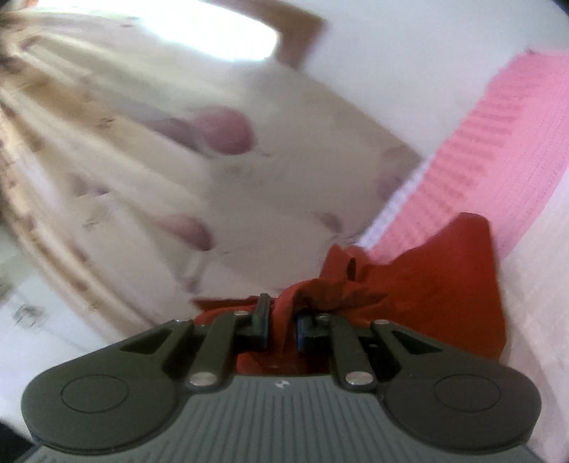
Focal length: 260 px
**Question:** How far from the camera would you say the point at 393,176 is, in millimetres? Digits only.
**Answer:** 477

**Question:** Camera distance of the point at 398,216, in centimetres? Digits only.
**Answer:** 47.4

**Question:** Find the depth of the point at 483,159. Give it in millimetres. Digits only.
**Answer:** 283

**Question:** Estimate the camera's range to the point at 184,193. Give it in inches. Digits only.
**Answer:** 22.8

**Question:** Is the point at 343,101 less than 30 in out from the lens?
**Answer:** yes

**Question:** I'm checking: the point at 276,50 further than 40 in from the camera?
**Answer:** no

